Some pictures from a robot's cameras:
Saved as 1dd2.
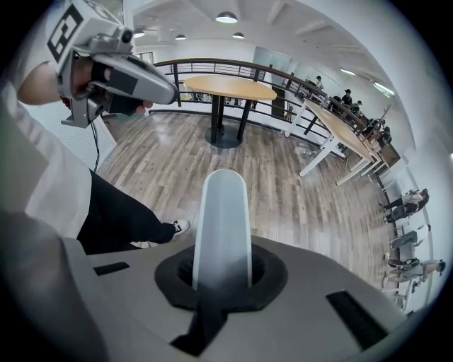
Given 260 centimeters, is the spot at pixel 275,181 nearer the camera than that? Yes
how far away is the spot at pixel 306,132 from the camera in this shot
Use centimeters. 173.2 centimeters
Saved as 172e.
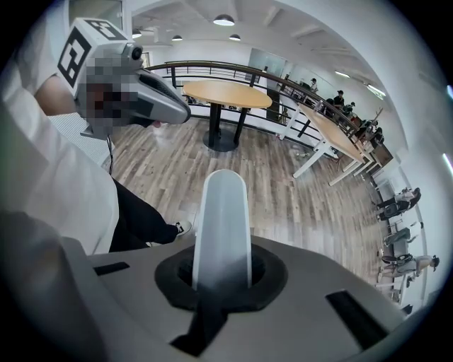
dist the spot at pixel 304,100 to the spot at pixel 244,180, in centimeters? 463.0 centimeters
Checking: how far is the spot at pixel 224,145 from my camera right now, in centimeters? 152.6 centimeters
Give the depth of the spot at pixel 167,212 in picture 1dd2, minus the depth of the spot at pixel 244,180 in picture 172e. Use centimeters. -36.8 centimeters
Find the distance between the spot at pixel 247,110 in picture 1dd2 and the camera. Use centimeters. 113.4 centimeters
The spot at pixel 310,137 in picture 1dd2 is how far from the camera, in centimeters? 179.1 centimeters
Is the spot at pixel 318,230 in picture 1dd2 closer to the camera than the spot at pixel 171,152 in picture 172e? Yes
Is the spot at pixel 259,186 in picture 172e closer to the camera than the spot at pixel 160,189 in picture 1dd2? No
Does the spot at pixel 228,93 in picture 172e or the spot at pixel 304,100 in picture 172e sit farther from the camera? The spot at pixel 304,100 in picture 172e
